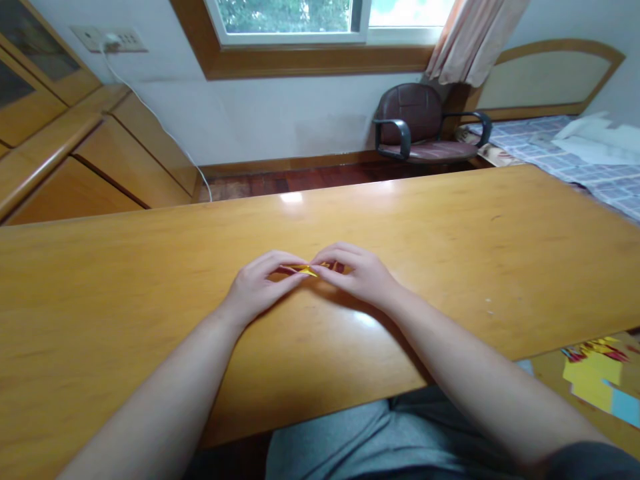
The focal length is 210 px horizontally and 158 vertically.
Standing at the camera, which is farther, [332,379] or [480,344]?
[332,379]

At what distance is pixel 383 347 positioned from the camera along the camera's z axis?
0.925 ft

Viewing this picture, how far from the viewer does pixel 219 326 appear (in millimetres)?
254

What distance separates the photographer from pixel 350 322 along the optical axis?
304mm

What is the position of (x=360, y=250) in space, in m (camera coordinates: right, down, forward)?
(0.057, 0.020, 0.286)

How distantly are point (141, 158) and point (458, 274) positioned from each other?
1401mm

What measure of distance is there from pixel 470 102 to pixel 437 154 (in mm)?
602

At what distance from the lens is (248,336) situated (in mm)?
304

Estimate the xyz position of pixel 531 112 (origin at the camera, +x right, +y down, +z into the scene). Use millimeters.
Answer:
(1564, -1254, 1443)

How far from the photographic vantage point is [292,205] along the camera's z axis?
47.8 centimetres

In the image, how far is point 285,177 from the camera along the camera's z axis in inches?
67.40

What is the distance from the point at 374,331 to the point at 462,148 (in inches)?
62.26

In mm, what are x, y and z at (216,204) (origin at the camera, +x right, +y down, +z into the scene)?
(-229, -105, 479)

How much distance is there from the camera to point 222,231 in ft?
1.39

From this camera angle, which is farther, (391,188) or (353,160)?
(353,160)

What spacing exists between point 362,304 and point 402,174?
190.8cm

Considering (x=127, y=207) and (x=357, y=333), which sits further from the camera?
(x=127, y=207)

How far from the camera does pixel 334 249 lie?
285mm

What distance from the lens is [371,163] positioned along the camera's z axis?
5.604ft

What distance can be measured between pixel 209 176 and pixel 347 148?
3.677 ft

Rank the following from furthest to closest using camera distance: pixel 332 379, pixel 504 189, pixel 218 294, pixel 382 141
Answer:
pixel 382 141 > pixel 504 189 > pixel 218 294 > pixel 332 379

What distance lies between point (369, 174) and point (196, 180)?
51.82 inches

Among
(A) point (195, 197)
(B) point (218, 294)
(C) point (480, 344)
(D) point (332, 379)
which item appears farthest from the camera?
(A) point (195, 197)
